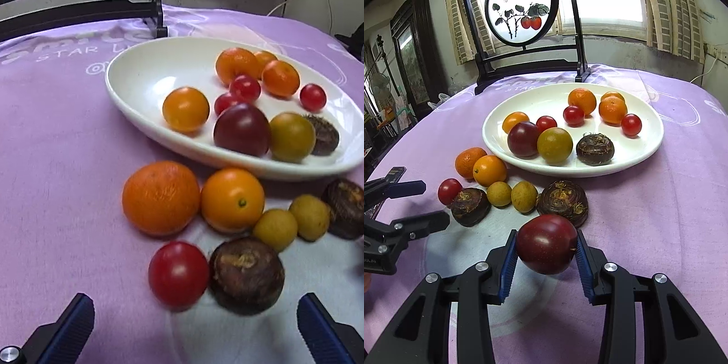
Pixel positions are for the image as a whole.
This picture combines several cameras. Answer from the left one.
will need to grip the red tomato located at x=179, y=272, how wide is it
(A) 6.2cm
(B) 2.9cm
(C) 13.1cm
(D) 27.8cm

B

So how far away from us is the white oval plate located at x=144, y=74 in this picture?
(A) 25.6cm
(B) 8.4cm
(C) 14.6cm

A

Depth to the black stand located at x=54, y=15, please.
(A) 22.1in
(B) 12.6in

B

